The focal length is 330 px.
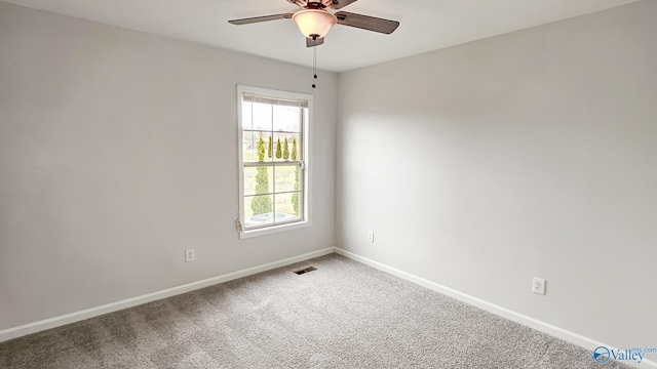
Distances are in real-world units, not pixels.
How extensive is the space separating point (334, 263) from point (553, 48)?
3012mm

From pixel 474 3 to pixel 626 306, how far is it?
2.27m

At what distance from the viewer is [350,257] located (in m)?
4.24

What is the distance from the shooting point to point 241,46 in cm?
316

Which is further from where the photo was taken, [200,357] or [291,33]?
[291,33]

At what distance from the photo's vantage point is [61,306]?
2564 millimetres

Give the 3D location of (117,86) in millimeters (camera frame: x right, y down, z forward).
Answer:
(-1734, -806, 2693)

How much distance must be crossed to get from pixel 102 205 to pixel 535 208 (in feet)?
11.5

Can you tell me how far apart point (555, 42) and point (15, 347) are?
14.6 ft

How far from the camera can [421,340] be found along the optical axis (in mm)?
2438

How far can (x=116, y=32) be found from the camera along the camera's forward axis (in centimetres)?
266

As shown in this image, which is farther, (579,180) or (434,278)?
(434,278)

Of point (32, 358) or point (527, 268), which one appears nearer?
point (32, 358)

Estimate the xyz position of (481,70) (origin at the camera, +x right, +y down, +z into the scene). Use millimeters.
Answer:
(1341, -1000, 2863)

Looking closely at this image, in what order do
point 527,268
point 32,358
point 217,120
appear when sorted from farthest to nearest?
point 217,120, point 527,268, point 32,358

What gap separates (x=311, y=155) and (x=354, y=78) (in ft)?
3.56

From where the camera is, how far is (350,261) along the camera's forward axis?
412cm

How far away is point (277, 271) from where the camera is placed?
148 inches

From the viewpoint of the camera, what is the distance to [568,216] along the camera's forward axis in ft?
8.02

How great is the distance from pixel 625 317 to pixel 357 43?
291 centimetres

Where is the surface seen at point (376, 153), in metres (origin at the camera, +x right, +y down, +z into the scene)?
(0.56, -0.37, 3.85)

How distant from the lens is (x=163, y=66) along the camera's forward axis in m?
2.92

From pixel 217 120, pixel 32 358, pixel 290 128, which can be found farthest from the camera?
pixel 290 128
